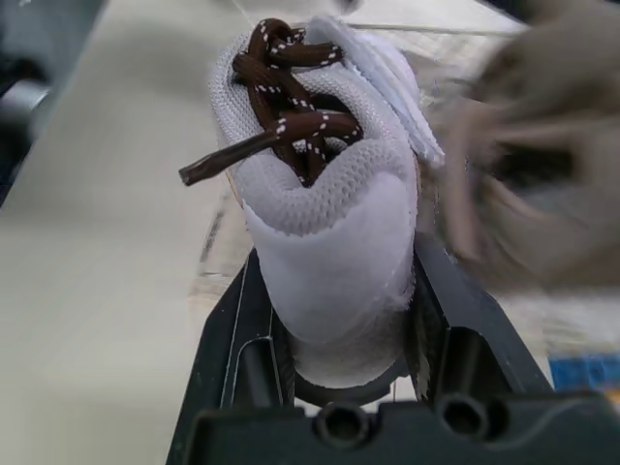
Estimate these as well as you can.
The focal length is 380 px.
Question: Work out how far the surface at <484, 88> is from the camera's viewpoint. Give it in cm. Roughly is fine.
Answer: 26 cm

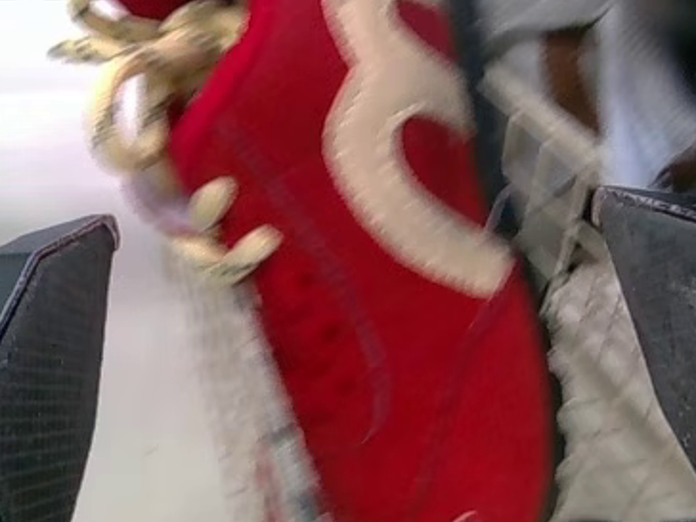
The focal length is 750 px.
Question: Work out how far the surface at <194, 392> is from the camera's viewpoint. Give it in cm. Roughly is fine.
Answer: 28 cm

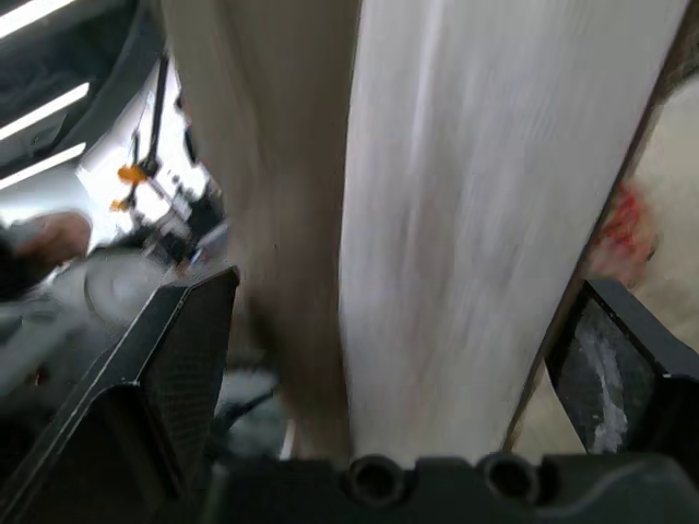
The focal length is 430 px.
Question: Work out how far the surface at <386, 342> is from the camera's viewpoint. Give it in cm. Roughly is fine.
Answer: 8 cm

